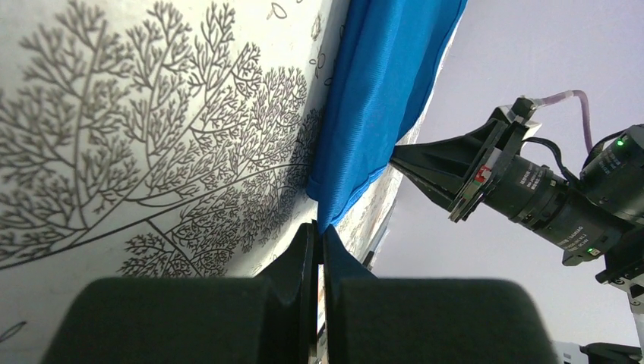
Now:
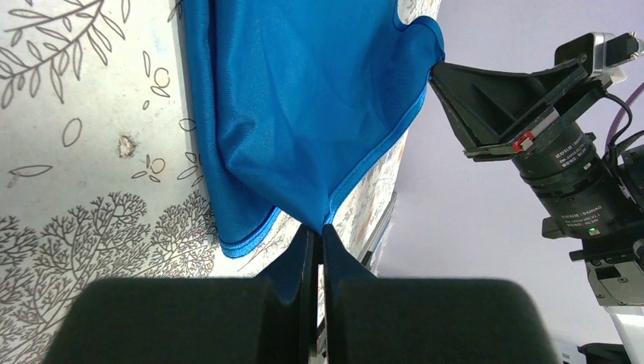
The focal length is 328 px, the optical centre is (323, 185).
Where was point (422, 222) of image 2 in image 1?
[418, 232]
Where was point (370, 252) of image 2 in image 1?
[372, 253]
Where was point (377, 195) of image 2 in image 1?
[388, 193]
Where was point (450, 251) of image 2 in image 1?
[442, 262]
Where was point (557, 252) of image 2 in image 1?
[545, 269]
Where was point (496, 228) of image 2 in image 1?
[489, 242]
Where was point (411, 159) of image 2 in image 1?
hidden
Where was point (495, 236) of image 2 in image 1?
[487, 250]
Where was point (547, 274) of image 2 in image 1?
[533, 290]
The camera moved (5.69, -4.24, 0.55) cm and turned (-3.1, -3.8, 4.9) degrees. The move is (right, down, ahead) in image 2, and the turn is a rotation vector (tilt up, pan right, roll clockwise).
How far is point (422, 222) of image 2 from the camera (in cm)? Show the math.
In image 1: (418, 232)
Lens distortion: small
Without the rotation = (418, 232) rotated by (3.1, 3.8, -4.9) degrees = (444, 206)
Parallax in x = 444 - 422 = 22 px
Pixels from centre = 444 - 323 = 121 px
Depth = (focal length × move right - pixels from centre × move ahead) / parallax = (328 × 5.69 - 121 × 0.55) / 22 = (1866.32 - 66.55) / 22 = 1799.77 / 22 = 81.8 cm
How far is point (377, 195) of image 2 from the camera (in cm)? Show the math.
In image 1: (388, 193)
Lens distortion: small
Without the rotation = (388, 193) rotated by (3.1, 3.8, -4.9) degrees = (411, 169)
Parallax in x = 411 - 377 = 34 px
Pixels from centre = 411 - 323 = 88 px
Depth = (focal length × move right - pixels from centre × move ahead) / parallax = (328 × 5.69 - 88 × 0.55) / 34 = (1866.32 - 48.4) / 34 = 1817.92 / 34 = 53.5 cm
